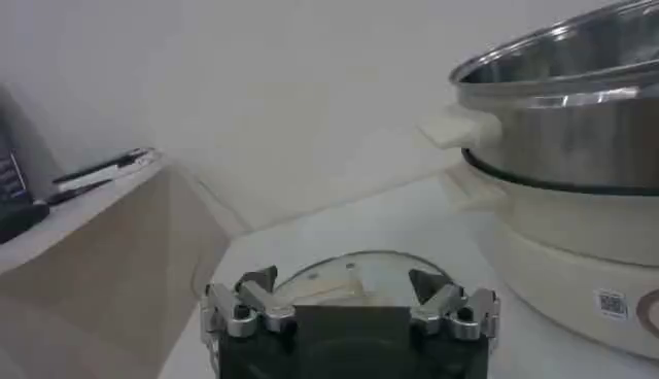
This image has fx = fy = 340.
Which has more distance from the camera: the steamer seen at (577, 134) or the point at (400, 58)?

the point at (400, 58)

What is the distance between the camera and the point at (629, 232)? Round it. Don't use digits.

twenty-one centimetres

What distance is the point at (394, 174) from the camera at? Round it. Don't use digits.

sixty-seven centimetres

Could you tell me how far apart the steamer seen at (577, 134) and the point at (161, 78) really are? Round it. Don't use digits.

sixty-five centimetres

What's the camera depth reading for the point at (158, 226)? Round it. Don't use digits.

seventy-four centimetres

